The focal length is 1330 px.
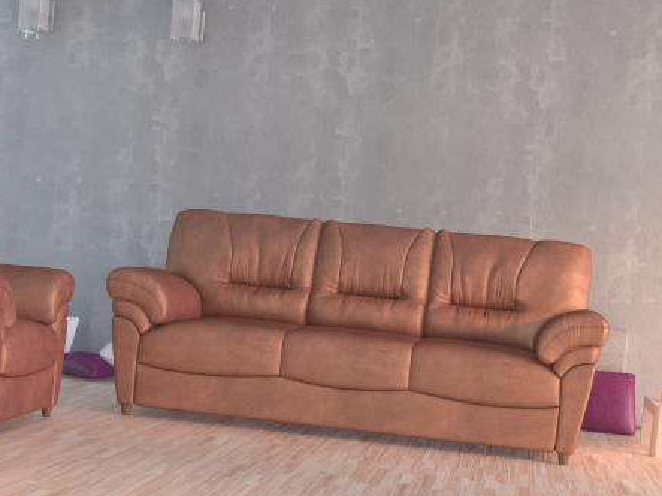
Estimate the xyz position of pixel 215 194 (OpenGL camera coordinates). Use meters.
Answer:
(-0.65, 0.30, -7.54)

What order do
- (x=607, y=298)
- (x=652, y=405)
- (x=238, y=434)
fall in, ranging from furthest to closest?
(x=607, y=298) → (x=652, y=405) → (x=238, y=434)

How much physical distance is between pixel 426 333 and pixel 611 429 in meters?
1.29

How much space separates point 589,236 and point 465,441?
2.05 meters

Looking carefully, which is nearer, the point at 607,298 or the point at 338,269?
the point at 338,269

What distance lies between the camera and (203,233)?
257 inches

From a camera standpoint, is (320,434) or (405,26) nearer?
(320,434)

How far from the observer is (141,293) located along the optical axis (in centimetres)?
579

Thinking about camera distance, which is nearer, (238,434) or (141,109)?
(238,434)

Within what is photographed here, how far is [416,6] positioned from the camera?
7.41 m

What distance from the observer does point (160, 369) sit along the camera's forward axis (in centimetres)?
579

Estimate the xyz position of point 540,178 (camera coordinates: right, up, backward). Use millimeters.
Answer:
(1141, 375, -7297)

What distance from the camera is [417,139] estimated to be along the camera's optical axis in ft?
24.3

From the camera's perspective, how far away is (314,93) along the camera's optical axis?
7.48 meters

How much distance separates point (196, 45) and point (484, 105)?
64.6 inches

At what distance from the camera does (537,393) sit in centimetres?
554

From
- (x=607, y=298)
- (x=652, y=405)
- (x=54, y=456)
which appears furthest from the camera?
(x=607, y=298)

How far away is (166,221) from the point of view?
7.58 meters

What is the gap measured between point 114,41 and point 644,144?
9.91 ft

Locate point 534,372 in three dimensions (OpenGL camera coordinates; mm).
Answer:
(852, -524, -5547)

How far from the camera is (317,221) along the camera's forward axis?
6.55 m

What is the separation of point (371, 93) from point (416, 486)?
324 cm

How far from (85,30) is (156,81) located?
507 millimetres
